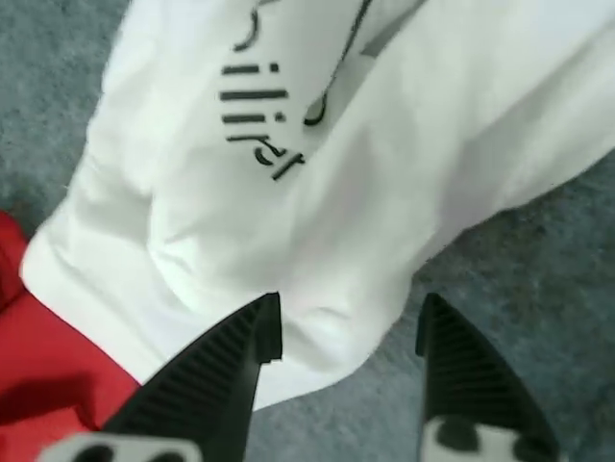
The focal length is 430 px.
Where along the depth axis is point [44, 187], counting from the camera in cm? -> The depth is 18.8 centimeters.
Is it the case that point [441, 416] is closer to the camera than point [390, 368]? True or false? -> True
Can you tell how far point [81, 92] is from the camera in cm? -> Around 17.7 centimeters.
How far does the camera sit from point [15, 177] in cm? -> 19.0 centimeters, roughly.
Kindly provide the distance between point [81, 92] and point [441, 416]. (Unit: cm) -> approx 17.6 centimeters
Let me know the depth of point [133, 373]. (Unit: cm) -> 18.1 centimeters from the camera.
